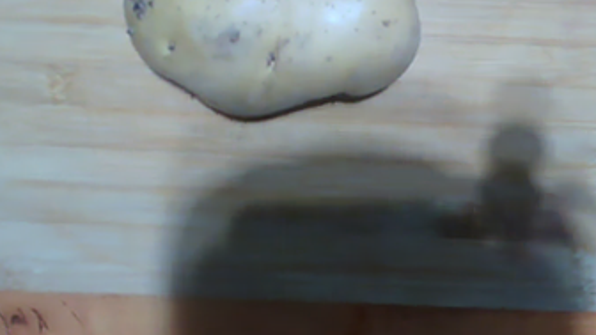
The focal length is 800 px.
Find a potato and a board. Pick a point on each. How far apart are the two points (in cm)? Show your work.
Potato: at (272, 20), depth ≈ 31.3 cm
Board: at (426, 195), depth ≈ 39.5 cm
Gap in the image plane ≈ 9.7 cm
Depth gap = 39.5 - 31.3 = 8.2 cm
Total distance = √(gap in the image plane² + depth gap²) = √(9.7² + 8.2²) = 12.7 cm
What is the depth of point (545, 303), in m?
0.412
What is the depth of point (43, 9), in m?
0.368
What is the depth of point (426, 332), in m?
0.421
